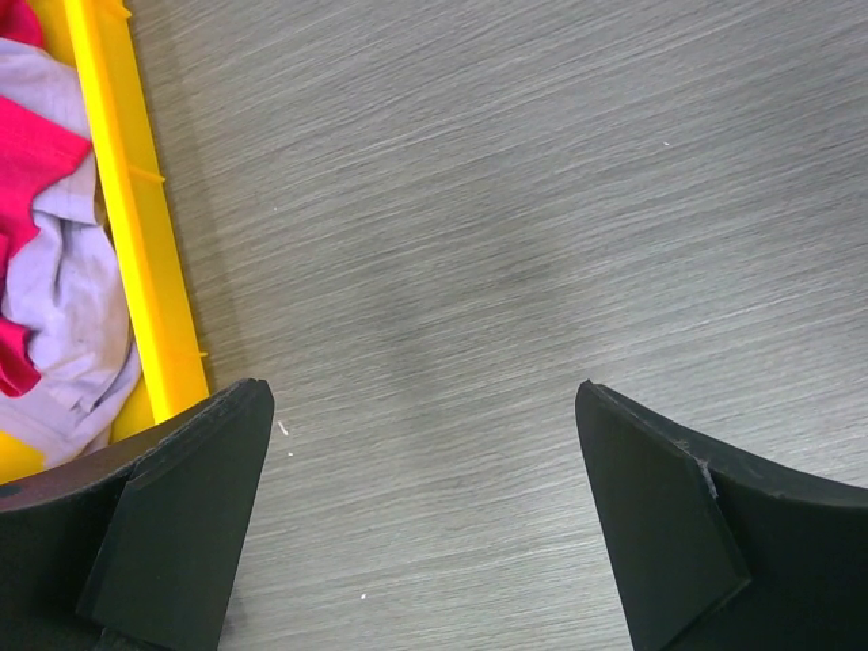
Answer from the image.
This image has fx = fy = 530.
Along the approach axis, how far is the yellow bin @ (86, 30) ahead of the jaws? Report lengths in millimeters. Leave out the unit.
266
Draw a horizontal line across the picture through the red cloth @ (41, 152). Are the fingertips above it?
no
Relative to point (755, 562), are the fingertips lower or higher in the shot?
higher
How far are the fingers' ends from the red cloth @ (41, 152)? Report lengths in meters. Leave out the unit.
0.323
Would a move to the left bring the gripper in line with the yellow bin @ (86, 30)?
yes
